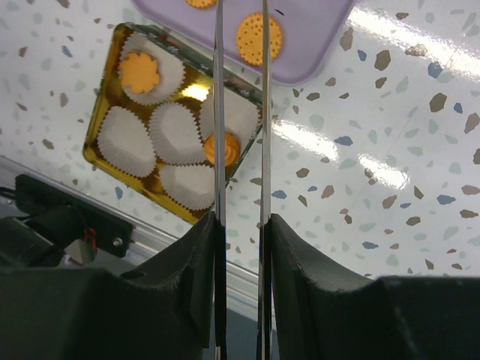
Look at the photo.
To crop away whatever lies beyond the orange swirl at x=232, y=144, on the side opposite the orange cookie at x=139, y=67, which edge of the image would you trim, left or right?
Right.
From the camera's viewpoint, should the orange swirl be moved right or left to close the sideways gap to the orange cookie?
Left.
